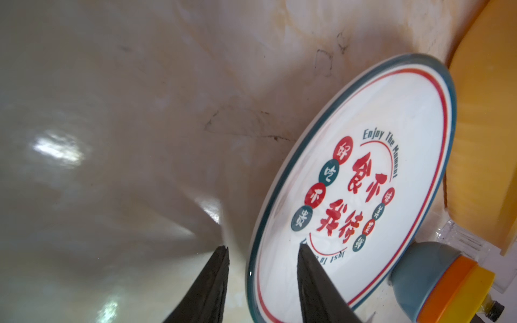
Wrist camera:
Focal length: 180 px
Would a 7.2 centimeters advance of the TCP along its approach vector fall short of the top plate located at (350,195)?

no

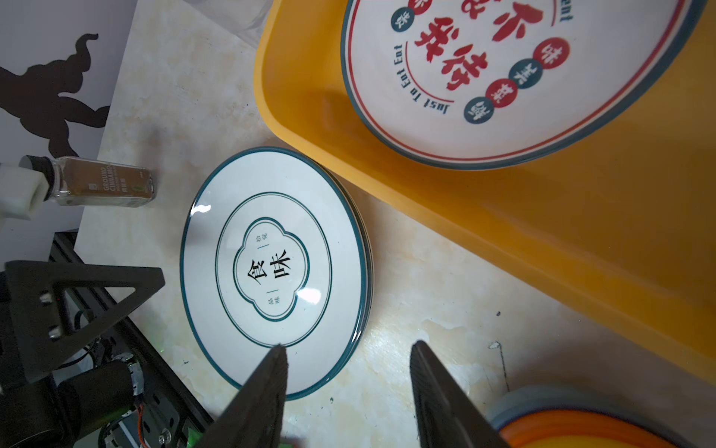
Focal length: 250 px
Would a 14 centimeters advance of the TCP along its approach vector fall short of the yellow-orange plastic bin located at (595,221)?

no

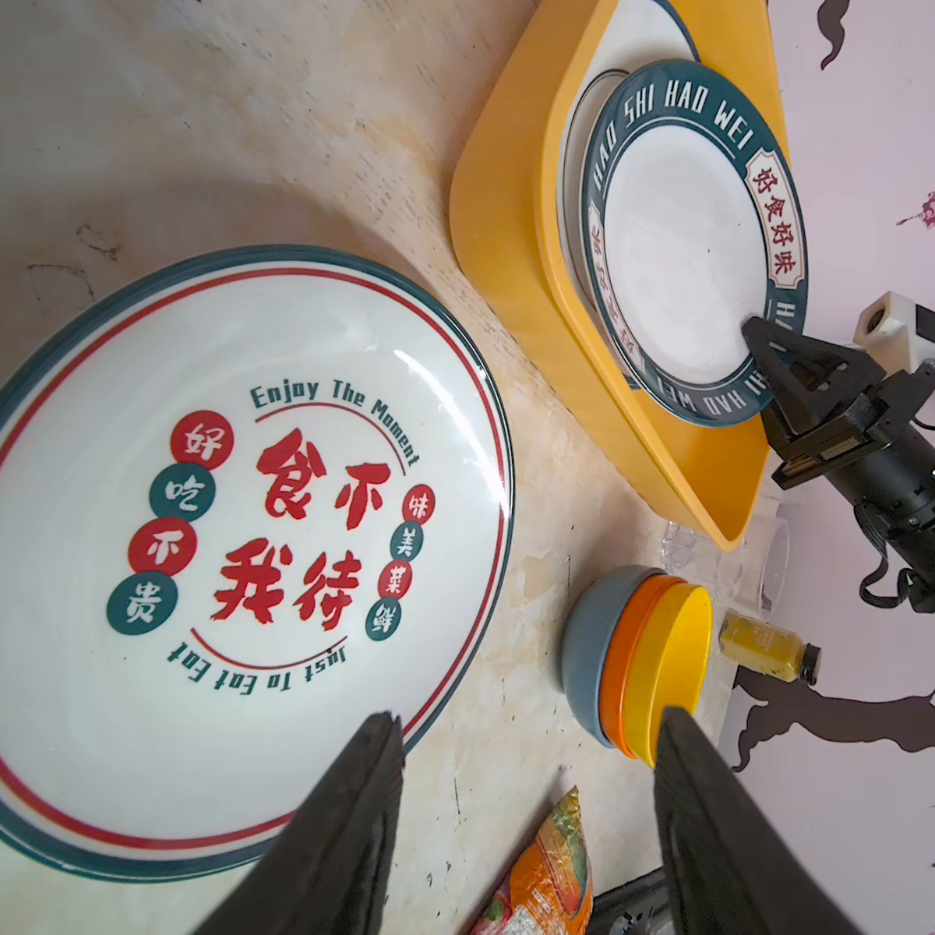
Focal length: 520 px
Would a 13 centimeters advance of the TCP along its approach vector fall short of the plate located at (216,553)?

no

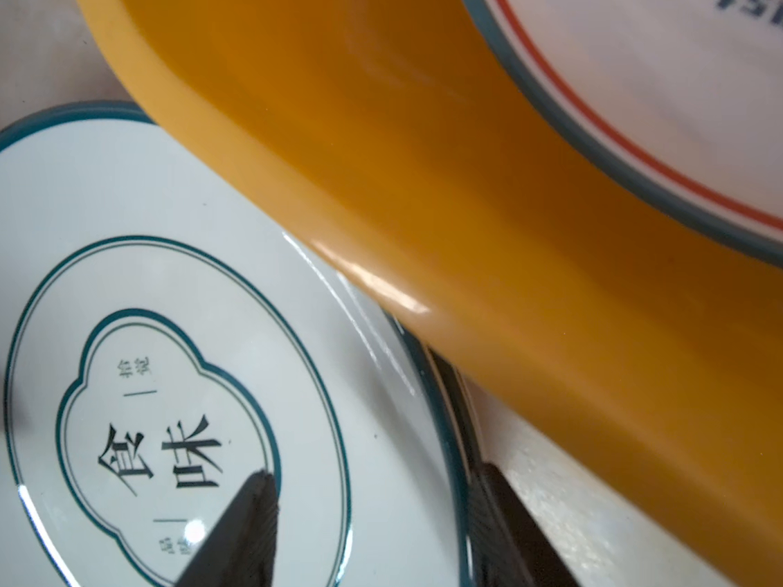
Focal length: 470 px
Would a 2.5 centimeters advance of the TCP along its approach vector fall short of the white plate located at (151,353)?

yes

